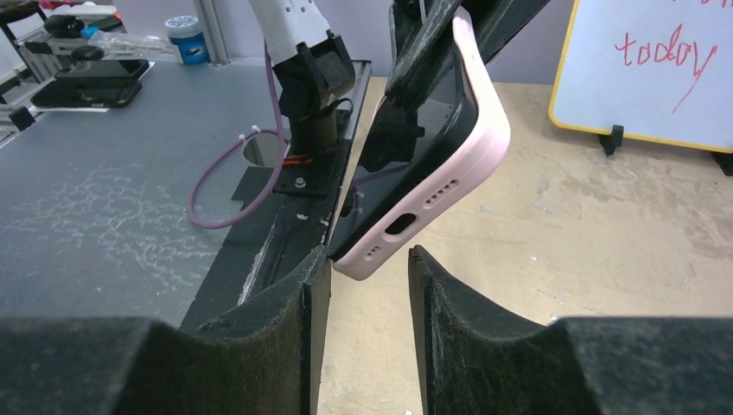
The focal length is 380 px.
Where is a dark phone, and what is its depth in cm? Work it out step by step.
Position in the image: (123, 69)
Edge pixels: (62, 70), (146, 70)
Span in the image = 146 - 62 = 84 px
Actual span ≈ 14.9 cm
Distance from the camera = focal length × actual span / span in the image = 380 × 14.9 / 84 = 67.4 cm
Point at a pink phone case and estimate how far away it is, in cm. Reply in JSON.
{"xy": [467, 169], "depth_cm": 9.6}
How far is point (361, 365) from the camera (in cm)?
32.4
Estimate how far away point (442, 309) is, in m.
0.084
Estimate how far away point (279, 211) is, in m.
0.446
